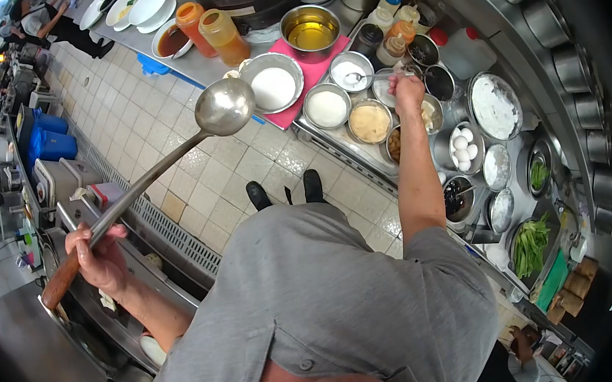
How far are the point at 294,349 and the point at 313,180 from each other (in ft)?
4.529

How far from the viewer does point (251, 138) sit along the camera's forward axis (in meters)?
1.536

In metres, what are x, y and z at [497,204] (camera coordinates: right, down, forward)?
(0.788, 0.068, 0.677)

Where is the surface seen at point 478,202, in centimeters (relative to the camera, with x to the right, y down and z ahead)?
(67.2, 5.5, 69.3)

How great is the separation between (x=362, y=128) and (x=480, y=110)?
1.329ft

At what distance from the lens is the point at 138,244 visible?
64.47 inches

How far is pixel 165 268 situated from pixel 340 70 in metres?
2.076

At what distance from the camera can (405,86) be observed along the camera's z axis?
0.443 meters

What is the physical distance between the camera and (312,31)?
0.541m

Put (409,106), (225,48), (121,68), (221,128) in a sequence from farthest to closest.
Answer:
(121,68) > (225,48) > (409,106) > (221,128)

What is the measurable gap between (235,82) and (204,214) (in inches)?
58.68

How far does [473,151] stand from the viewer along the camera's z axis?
22.34 inches

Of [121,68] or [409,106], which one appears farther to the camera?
[121,68]

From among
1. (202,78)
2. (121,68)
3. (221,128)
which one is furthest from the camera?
(121,68)

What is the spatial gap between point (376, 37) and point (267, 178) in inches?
50.00

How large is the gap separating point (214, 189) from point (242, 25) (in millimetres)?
1309

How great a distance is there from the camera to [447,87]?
21.80 inches

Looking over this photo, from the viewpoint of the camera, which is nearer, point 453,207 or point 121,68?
point 453,207

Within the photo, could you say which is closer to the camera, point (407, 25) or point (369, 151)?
point (407, 25)

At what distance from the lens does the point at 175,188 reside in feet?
5.430

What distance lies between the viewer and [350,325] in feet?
0.588

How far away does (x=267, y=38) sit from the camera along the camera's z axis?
1.911ft

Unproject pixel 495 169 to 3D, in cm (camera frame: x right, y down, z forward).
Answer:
(72.4, -6.7, 63.6)
